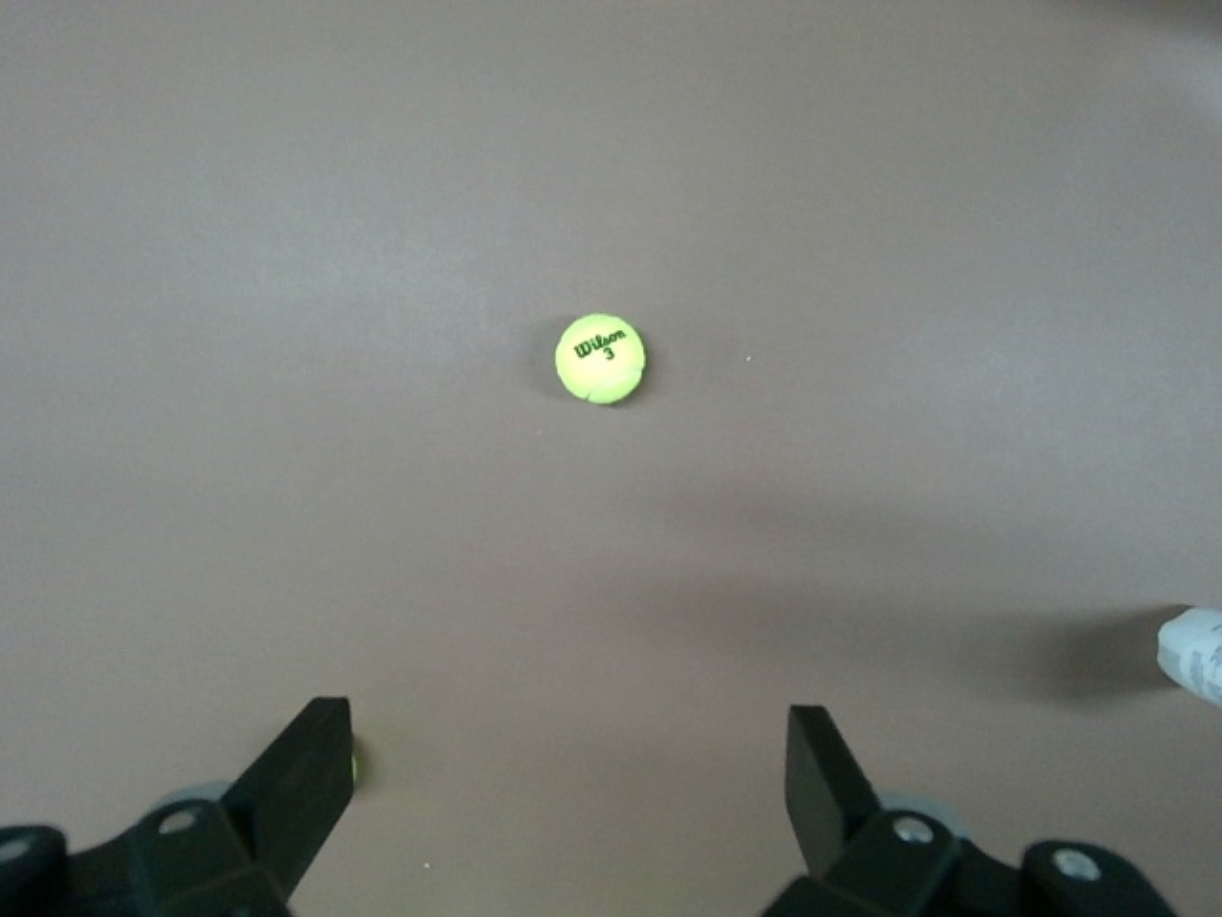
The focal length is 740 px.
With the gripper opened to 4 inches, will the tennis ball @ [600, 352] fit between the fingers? Yes
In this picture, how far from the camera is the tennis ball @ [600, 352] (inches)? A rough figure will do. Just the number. 22
